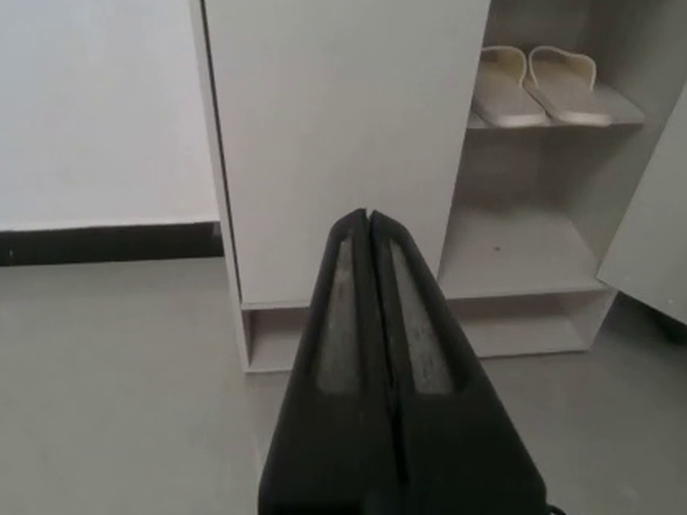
- From the camera's point of view, is the surface at [570, 155] or the surface at [132, 30] farther away?
= surface at [570, 155]
- More than 900 millimetres between the camera and the surface at [284, 140]? Write 1 for yes and 0 for no.
= 0
- Of the surface at [359, 140] and the surface at [221, 55], which is a longer way from the camera?
= surface at [359, 140]
- Please report the distance between the lens and the surface at [468, 162]. Measure in millimeters. Leave out the unit.
= 847
